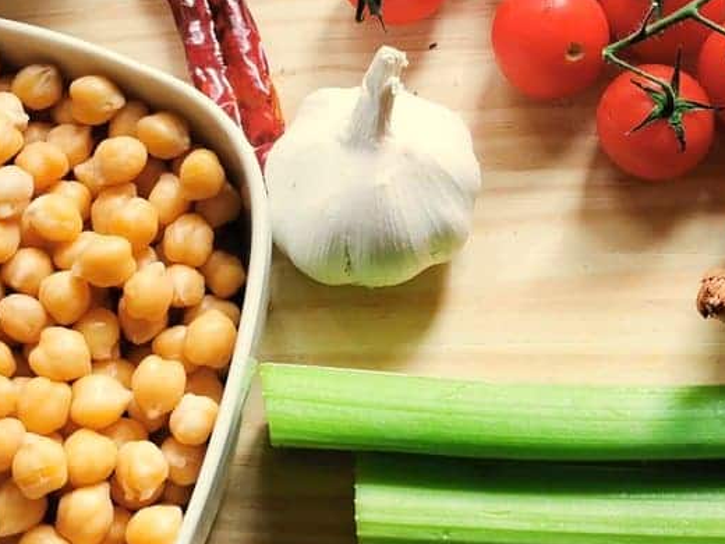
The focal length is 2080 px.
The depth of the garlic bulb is 47.4 cm.
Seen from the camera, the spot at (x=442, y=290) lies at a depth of 49.9 cm.
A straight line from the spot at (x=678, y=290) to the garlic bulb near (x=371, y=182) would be 8.0 cm long.
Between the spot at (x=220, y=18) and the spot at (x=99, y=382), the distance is 10.1 cm.
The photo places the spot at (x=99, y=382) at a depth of 46.0 cm.
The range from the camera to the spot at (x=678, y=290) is 49.5 cm.
